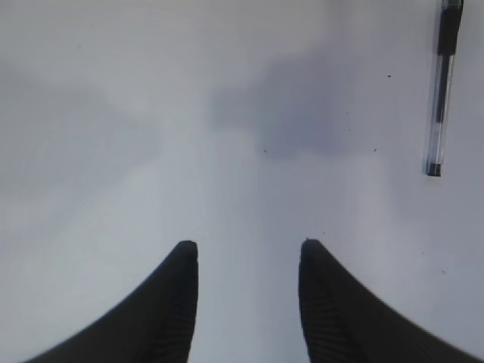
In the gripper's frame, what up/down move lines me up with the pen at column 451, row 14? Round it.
Shift 0.08 m up.
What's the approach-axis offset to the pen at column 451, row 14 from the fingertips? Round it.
I'd say 0.17 m.
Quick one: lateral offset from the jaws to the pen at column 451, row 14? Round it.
Roughly 0.14 m right for the pen at column 451, row 14.
